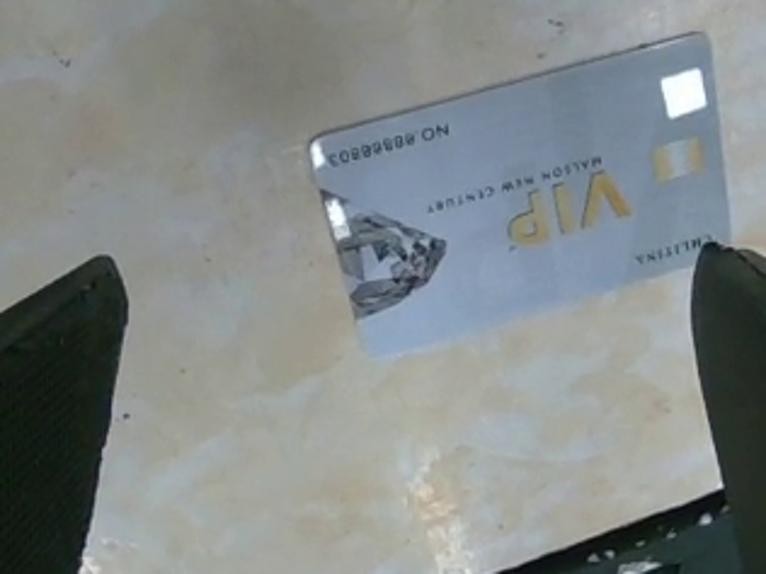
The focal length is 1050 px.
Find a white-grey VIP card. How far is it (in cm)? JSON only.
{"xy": [524, 194], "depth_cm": 22.1}
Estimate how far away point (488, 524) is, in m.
0.251
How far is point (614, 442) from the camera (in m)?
0.249
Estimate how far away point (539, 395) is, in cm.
24.0
